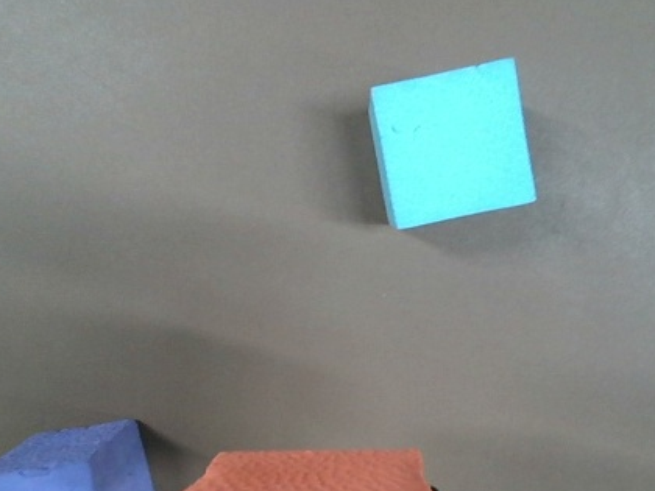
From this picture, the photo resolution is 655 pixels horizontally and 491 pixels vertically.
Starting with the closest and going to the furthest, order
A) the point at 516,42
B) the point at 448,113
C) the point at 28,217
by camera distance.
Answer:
the point at 448,113
the point at 516,42
the point at 28,217

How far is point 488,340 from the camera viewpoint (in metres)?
0.311

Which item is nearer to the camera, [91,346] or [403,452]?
[403,452]

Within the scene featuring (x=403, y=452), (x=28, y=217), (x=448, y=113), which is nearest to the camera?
(x=403, y=452)

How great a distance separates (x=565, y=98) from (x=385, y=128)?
0.364ft

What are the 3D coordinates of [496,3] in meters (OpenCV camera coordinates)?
(0.083, -0.119, 0.302)

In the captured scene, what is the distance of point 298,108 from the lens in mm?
311

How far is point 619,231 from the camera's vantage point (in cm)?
30.3

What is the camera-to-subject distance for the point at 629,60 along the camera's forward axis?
299 millimetres

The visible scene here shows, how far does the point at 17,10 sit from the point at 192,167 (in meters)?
0.117

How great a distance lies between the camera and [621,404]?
30.7 cm

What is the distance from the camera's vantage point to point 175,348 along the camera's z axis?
32.1 cm

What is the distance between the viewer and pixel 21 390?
32.8cm

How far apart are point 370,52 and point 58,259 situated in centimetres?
19.4

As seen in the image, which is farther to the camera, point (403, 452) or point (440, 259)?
point (440, 259)

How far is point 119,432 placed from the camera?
0.998 ft

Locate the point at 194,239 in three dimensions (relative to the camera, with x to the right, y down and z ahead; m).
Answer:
(-0.069, -0.003, 0.318)

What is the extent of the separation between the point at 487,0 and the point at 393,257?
5.31 inches

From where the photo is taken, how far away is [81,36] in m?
0.316

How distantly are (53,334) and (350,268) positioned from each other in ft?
0.534

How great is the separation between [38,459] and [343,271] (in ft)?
0.568

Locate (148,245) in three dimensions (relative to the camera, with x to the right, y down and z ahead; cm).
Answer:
(-9.3, 0.0, 31.9)
